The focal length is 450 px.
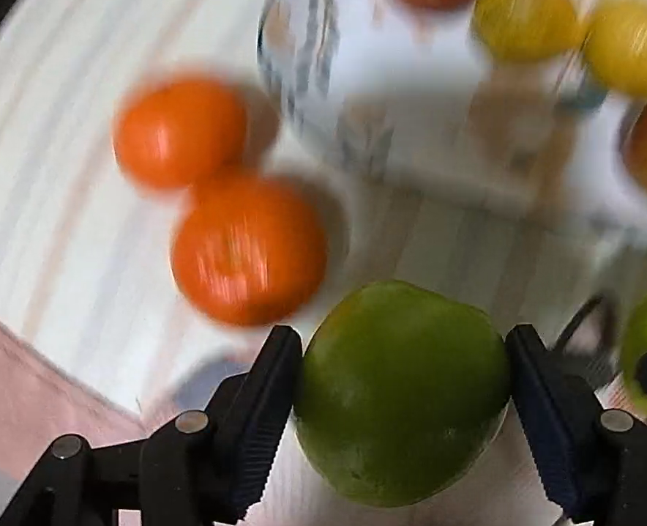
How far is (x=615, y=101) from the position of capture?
20.4cm

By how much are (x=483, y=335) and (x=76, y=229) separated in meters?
0.21

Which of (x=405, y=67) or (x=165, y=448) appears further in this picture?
(x=405, y=67)

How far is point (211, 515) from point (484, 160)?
0.19 metres

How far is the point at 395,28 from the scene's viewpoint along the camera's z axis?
0.21m

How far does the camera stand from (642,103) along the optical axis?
202 millimetres

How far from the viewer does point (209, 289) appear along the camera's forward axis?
163mm

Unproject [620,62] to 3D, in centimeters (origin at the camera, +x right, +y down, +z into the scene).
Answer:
(14.3, -9.7, 16.8)

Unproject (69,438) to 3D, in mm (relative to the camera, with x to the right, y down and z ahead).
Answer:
(-54, 37, 78)

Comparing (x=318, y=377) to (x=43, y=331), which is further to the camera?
(x=43, y=331)

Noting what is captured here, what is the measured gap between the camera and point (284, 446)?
0.670 feet

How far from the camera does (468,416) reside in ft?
0.31

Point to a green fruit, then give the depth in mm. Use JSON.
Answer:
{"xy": [401, 391], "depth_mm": 92}

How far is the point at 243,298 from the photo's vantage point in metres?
0.16

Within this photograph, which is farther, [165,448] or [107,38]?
[107,38]

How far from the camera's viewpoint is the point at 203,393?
20.7 cm

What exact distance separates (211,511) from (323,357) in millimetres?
45

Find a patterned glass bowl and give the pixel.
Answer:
(309,61)

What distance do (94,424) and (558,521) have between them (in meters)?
0.25
